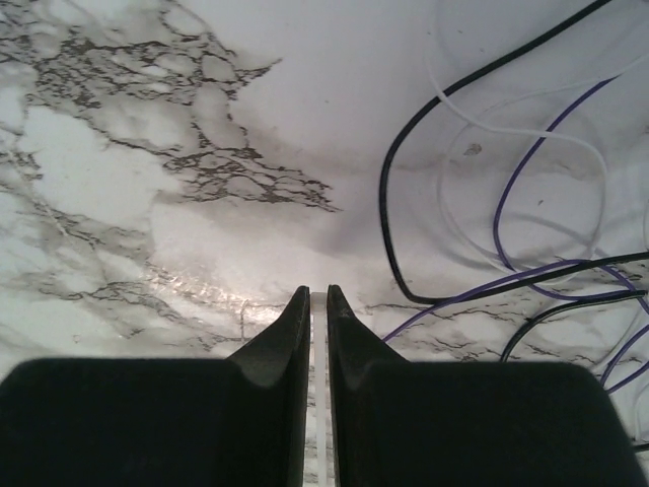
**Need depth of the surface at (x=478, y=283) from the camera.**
166 mm

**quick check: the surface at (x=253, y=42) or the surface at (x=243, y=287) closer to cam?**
The surface at (x=253, y=42)

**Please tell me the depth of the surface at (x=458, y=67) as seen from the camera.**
134 mm

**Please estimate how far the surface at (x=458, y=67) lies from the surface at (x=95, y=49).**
128 mm

